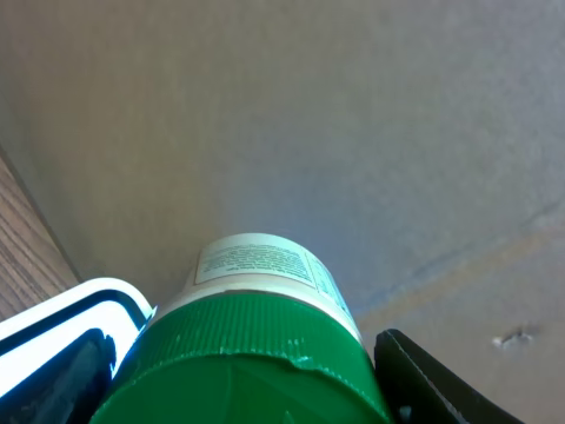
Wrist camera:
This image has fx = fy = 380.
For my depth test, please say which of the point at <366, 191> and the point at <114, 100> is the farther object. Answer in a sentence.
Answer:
Of the point at <366, 191> and the point at <114, 100>, the one sitting further away is the point at <114, 100>.
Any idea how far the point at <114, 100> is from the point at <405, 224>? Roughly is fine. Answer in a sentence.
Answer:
The 3D distance between the point at <114, 100> and the point at <405, 224> comes to 0.20 m.
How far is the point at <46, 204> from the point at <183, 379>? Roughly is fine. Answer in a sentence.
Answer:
The vector from the point at <46, 204> to the point at <183, 379> has a length of 0.28 m.
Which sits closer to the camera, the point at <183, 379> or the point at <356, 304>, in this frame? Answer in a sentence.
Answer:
Between the point at <183, 379> and the point at <356, 304>, the lens is nearest to the point at <183, 379>.
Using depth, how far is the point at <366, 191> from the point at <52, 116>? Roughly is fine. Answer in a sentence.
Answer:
The direct distance between the point at <366, 191> and the point at <52, 116> works out to 0.25 m.
